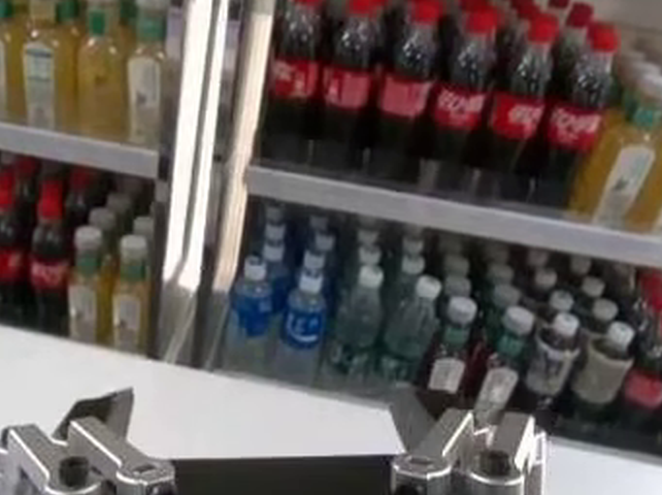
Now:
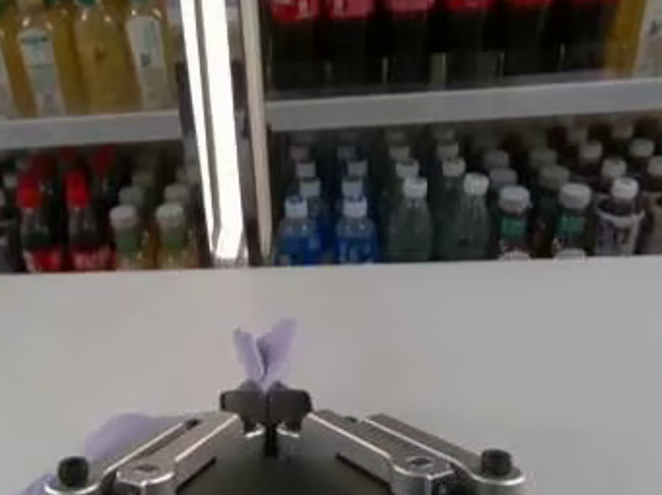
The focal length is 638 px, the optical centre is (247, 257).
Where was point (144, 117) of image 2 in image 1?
[127, 151]
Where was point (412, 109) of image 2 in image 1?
[386, 205]
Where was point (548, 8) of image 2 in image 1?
[526, 143]
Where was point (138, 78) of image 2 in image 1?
[130, 113]
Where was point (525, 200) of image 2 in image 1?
[471, 313]
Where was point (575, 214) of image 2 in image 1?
[515, 337]
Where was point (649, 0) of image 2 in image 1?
[619, 159]
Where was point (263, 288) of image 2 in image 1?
[156, 390]
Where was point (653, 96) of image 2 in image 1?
[606, 246]
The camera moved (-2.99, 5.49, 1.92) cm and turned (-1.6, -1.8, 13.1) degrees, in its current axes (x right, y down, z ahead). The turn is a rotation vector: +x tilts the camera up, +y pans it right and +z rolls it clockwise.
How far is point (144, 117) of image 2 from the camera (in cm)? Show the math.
In image 1: (127, 151)
Lens distortion: small
With the camera's turn undone = (127, 151) rotated by (1.6, 1.8, -13.1) degrees = (124, 161)
Shift in y = 161 - 117 = 44 px
Pixels from centre = 161 - 257 = -96 px
Depth = (focal length × move down - pixels from centre × move ahead) / shift = (638 × 5.49 - (-96) × 1.92) / 44 = (3502.62 - (-184.32)) / 44 = 3686.94 / 44 = 83.8 cm
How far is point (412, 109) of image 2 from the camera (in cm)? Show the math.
In image 1: (386, 205)
Lens distortion: small
With the camera's turn undone = (386, 205) rotated by (1.6, 1.8, -13.1) degrees = (390, 154)
Shift in y = 154 - 109 = 45 px
Pixels from centre = 154 - 257 = -103 px
Depth = (focal length × move down - pixels from centre × move ahead) / shift = (638 × 5.49 - (-103) × 1.92) / 45 = (3502.62 - (-197.76)) / 45 = 3700.38 / 45 = 82.2 cm
